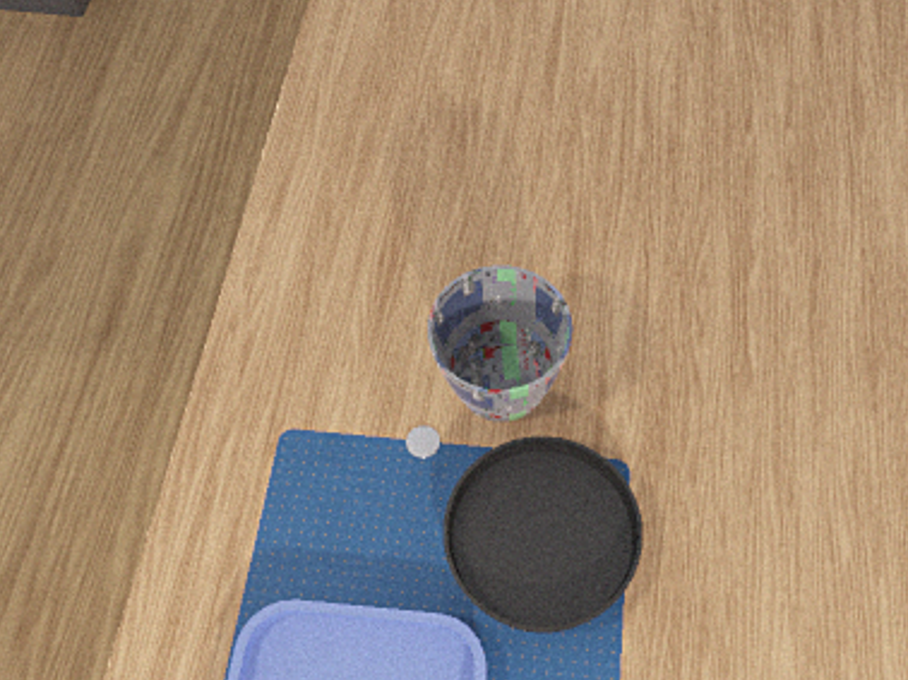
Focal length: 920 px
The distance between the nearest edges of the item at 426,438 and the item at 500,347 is 29 mm.
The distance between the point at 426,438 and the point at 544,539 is 115 mm.
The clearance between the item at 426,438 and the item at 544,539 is 35 mm.
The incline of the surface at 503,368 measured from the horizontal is 0 deg.
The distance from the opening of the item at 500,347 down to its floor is 84 mm.
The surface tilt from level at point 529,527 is 0 deg.
